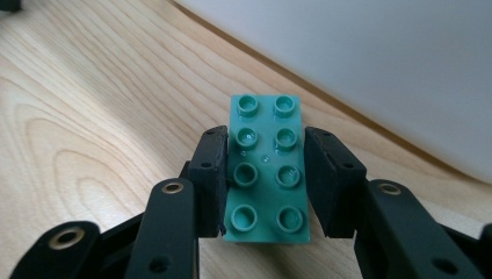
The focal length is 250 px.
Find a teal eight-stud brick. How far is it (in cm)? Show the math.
Pixel: (267, 169)
Endpoints: (266, 95), (266, 242)
Span in pixels = 242 - 95 = 147 px
Actual span: about 6.1 cm
Depth = focal length * actual span / span in pixels = 250 * 6.1 / 147 = 10.4 cm
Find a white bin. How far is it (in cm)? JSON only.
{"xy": [377, 70], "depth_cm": 9.4}
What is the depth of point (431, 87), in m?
0.085
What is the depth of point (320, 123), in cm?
12.8
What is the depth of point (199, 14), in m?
0.151
